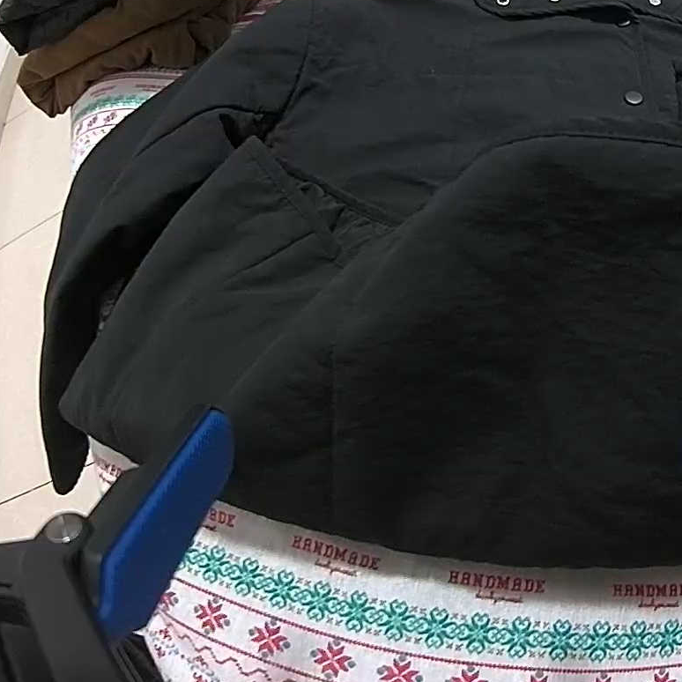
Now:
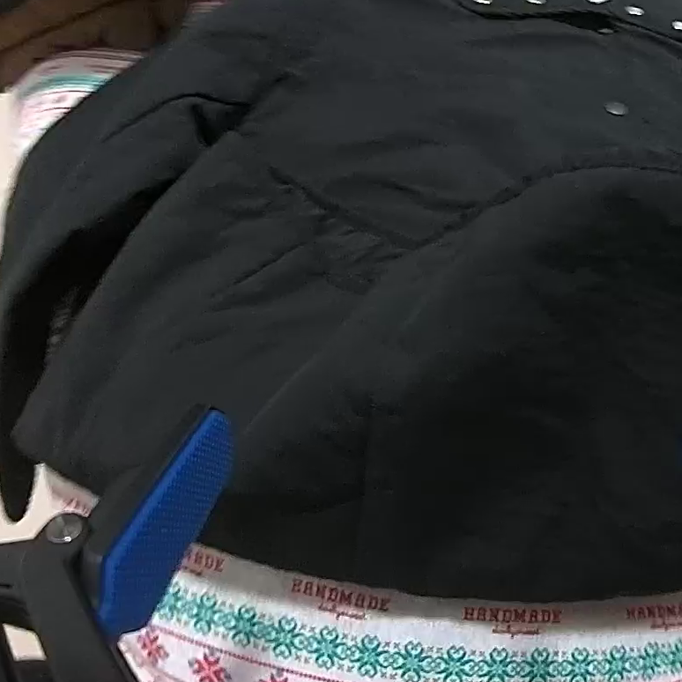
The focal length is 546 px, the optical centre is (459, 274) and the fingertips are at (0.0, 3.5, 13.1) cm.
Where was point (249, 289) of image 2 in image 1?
[260, 272]
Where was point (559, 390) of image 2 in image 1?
[500, 349]
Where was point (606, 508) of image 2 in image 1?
[560, 471]
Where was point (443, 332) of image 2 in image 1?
[390, 295]
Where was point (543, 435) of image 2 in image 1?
[490, 394]
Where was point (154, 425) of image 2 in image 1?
[171, 390]
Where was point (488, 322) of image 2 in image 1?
[426, 284]
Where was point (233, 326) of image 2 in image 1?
[242, 304]
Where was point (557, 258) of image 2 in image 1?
[487, 225]
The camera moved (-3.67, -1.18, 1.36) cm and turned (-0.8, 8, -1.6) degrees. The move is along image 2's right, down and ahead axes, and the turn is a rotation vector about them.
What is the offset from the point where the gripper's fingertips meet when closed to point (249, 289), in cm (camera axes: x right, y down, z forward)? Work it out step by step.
Match in image 1: (260, 272)
Lens distortion: small
Without the rotation = (260, 272) rotated by (0.8, -8, 1.6) degrees = (169, 257)
Shift in x = 169 - 249 = -80 px
Pixels from centre = 169 - 459 = -290 px
Depth = (focal length × move right - pixels from centre × move ahead) / shift = (546 × (-3.67) - (-290) × 1.36) / (-80) = (-2003.82 - (-394.4)) / (-80) = -1609.42 / (-80) = 20.1 cm
Right of the camera ≈ -8.2 cm
Down from the camera ≈ 0.6 cm
From the fingertips = (right, down, depth) - fingertips = (-8.2, 0.6, 20.1) - (0.0, 3.5, 13.1) = (-8.2, -2.9, 7.0) cm
Would closing now pinch that exact spot? no
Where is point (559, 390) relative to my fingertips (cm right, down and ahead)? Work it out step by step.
Match in image 1: (500, 349)
Lens distortion: small
Without the rotation = (500, 349) rotated by (0.8, -8, 1.6) degrees = (422, 341)
Shift in x = 422 - 559 = -137 px
Pixels from centre = 422 - 459 = -37 px
Depth = (focal length × move right - pixels from centre × move ahead) / shift = (546 × (-3.67) - (-37) × 1.36) / (-137) = (-2003.82 - (-50.32)) / (-137) = -1953.5 / (-137) = 14.3 cm
Right of the camera = (x - centre x) × depth / focal length = (559 - 459) × 14.3 / 546 = 2.6 cm
Down from the camera = (y - centre y) × depth / focal length = (390 - 274) × 14.3 / 546 = 3.0 cm
From the fingertips = (right, down, depth) - fingertips = (2.6, 3.0, 14.3) - (0.0, 3.5, 13.1) = (2.6, -0.5, 1.2) cm
Would closing now pinch that exact spot? maybe
